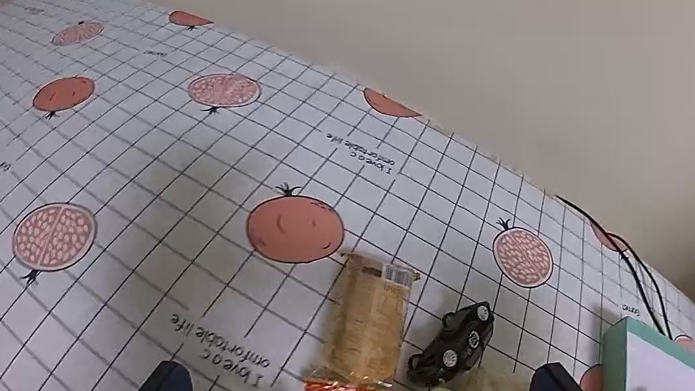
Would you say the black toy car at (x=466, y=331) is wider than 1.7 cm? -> yes
